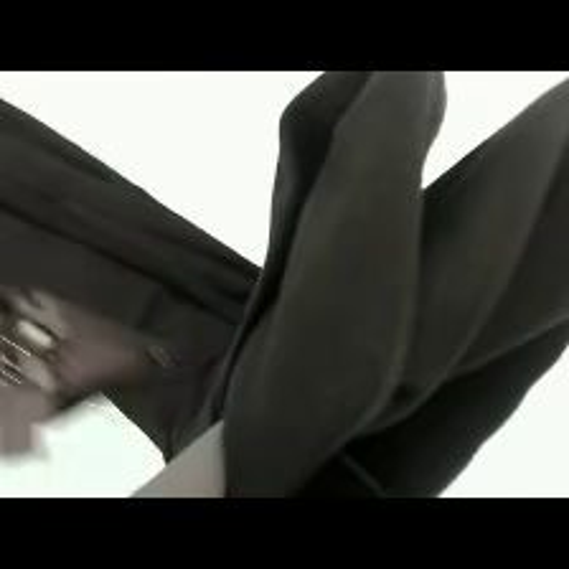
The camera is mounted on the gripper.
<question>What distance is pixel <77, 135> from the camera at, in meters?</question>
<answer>I'd say 0.476 m.</answer>
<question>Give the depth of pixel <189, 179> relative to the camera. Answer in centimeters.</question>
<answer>Around 46.0 cm.</answer>
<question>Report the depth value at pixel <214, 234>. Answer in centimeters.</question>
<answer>Pixel <214, 234> sits about 45.3 cm away.</answer>
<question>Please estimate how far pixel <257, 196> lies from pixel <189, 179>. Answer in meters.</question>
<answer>I'd say 0.058 m.</answer>
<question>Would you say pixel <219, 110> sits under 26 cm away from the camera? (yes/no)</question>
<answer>no</answer>
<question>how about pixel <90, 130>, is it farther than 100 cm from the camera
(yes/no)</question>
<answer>no</answer>
